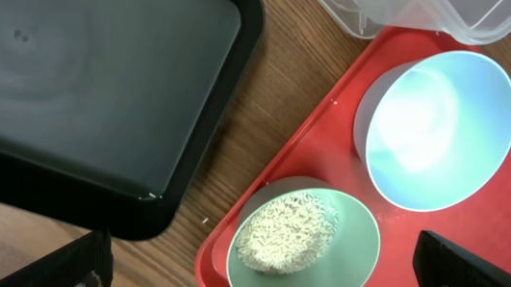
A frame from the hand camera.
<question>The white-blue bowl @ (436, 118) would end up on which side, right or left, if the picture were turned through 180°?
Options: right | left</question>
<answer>left</answer>
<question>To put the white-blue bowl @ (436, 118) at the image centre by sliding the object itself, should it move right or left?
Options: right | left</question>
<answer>left</answer>
